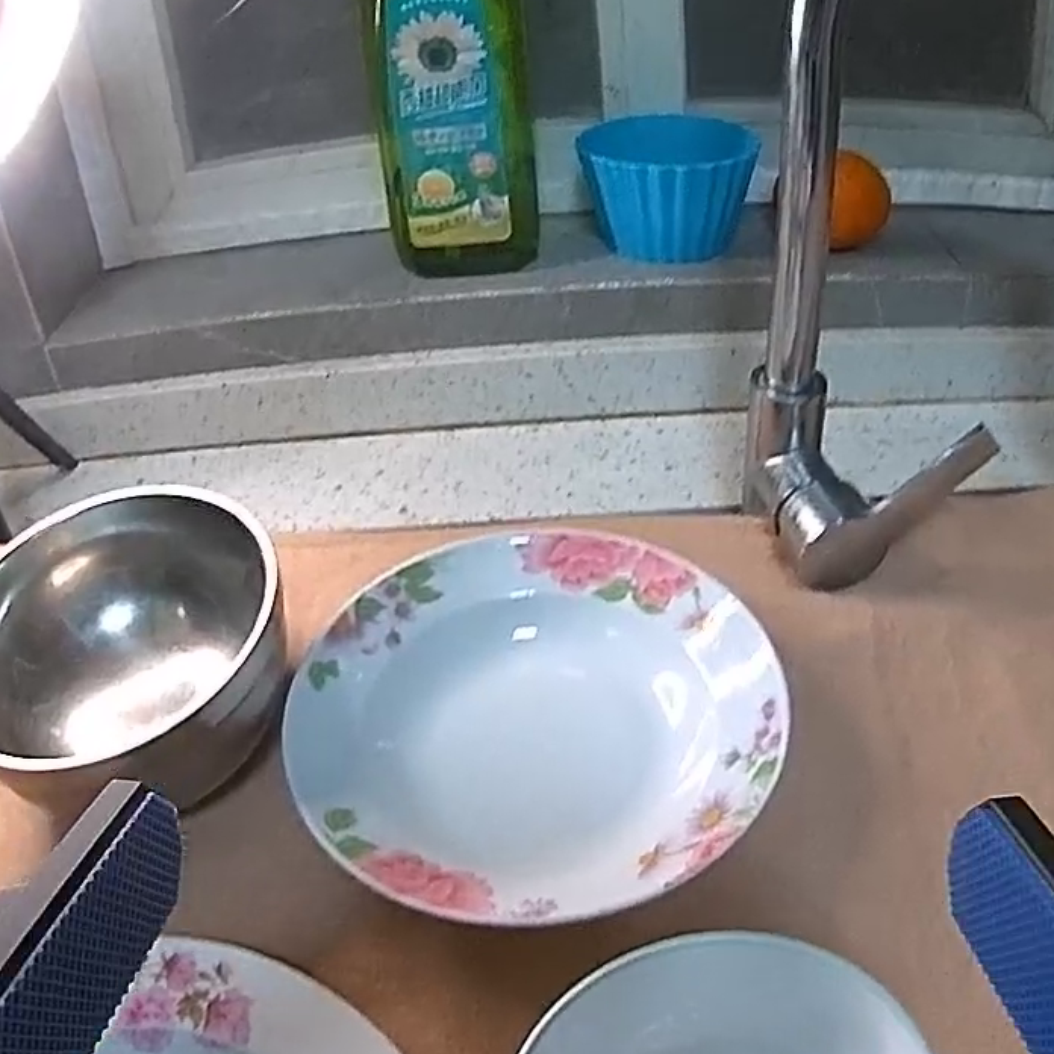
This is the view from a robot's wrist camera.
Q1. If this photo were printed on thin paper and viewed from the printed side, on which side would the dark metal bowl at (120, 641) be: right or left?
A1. left

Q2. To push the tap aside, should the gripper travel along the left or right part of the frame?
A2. right

